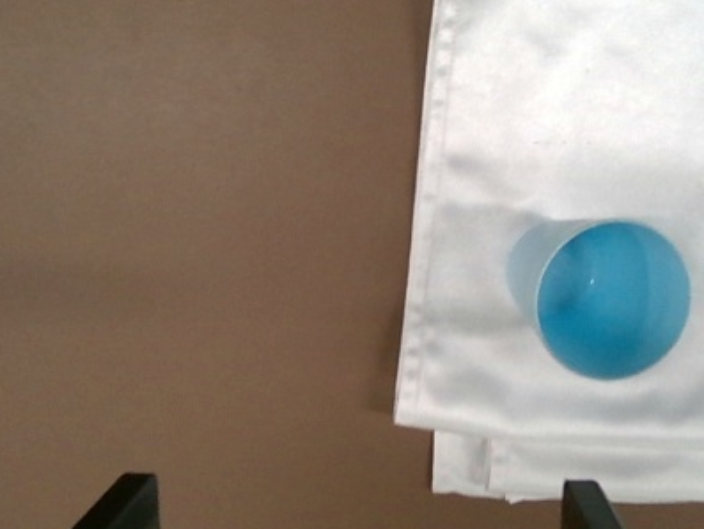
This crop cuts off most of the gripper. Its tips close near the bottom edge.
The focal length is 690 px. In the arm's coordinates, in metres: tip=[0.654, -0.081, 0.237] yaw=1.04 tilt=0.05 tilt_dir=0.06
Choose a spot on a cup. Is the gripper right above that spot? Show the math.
Cup: pixel (605, 297)
Where the gripper would land: (374, 304)
Offset right in the picture ≈ 0.131 m
Offset up in the picture ≈ 0.004 m
Picture right, in the arm's axes = (cos(yaw), sin(yaw)) = (cos(1.04), sin(1.04)) = (0.506, 0.862)
Picture up, in the arm's axes = (-sin(yaw), cos(yaw)) = (-0.862, 0.506)
Move = offset right * picture right + offset up * picture up = 0.131 * (0.506, 0.862) + 0.004 * (-0.862, 0.506) = (0.063, 0.115) m
Target = tip + move = (0.654, -0.081) + (0.063, 0.115) = (0.717, 0.034) m
Distance to move = sqrt(0.063^2 + 0.115^2) = 0.131 m
Lined up (within 0.02 m)? 0.131 >= 0.02, so no
